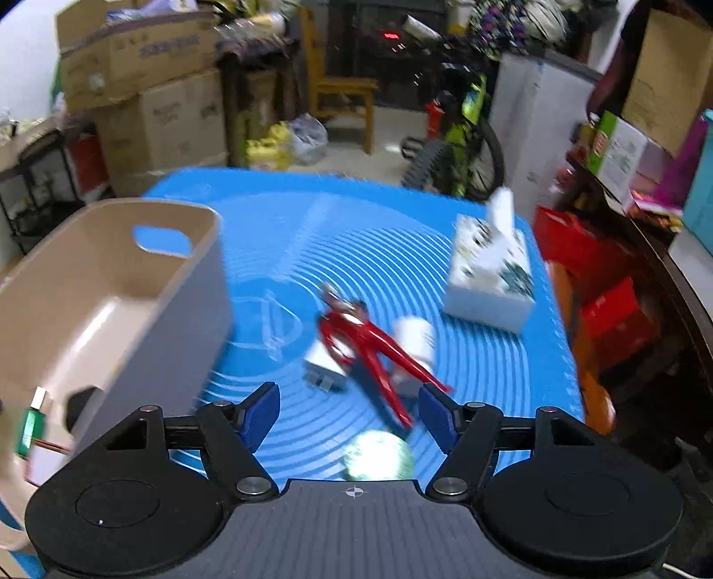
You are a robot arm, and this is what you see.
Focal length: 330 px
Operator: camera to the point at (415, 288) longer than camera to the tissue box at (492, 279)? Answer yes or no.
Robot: Yes
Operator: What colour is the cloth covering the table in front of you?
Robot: Blue with white lines
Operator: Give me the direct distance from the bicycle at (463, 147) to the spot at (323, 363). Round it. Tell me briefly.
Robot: ~81 cm
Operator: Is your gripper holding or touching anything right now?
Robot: No, the gripper is open and there is nothing between its fingers.
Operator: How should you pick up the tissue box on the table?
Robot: Grip it gently by its sides so the cardboard isn't crushed, and avoid pulling on the tissue sticking out of the top.
